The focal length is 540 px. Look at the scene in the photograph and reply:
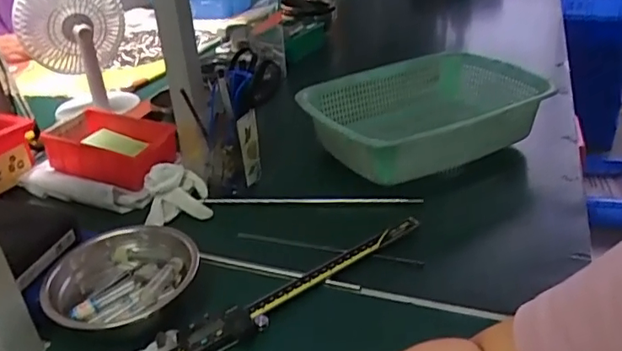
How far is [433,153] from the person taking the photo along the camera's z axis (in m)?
0.61

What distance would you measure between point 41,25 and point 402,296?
607 mm

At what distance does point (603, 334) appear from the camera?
256 millimetres

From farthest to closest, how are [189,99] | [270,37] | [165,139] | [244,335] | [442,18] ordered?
[442,18] > [270,37] > [165,139] > [189,99] > [244,335]

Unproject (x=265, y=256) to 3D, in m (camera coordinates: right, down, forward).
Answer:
(-0.044, 0.078, 0.529)

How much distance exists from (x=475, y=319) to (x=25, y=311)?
0.36 meters

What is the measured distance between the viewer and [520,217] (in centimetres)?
59.6

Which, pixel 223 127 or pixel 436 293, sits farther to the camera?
pixel 223 127

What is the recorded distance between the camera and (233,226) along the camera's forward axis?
0.60 metres

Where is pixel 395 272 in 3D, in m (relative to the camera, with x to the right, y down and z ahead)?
(0.079, 0.091, 0.507)

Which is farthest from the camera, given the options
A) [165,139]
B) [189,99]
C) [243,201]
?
[165,139]

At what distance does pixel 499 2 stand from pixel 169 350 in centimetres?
152.5

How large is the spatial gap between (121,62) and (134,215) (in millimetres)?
496

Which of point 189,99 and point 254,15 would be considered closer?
point 189,99

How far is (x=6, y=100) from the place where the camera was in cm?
69.6

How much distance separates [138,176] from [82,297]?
8.10 inches

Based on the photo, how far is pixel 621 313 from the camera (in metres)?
0.25

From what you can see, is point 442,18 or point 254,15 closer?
point 254,15

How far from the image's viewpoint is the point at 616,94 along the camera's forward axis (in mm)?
1638

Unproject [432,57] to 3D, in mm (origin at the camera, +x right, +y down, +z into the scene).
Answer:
(175, -169, 780)

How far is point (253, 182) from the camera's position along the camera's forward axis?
653 millimetres

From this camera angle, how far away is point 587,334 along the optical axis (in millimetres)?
263

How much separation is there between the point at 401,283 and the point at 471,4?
1280mm
